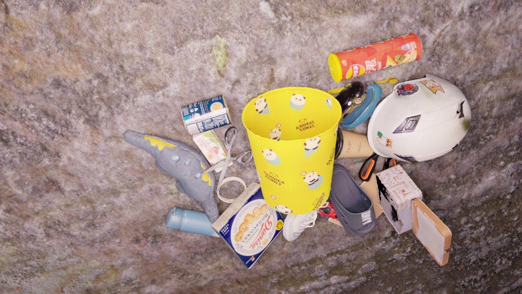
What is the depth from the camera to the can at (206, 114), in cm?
91.3
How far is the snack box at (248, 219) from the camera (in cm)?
108.3
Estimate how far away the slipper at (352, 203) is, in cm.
111.5
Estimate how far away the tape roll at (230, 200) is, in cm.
107.8
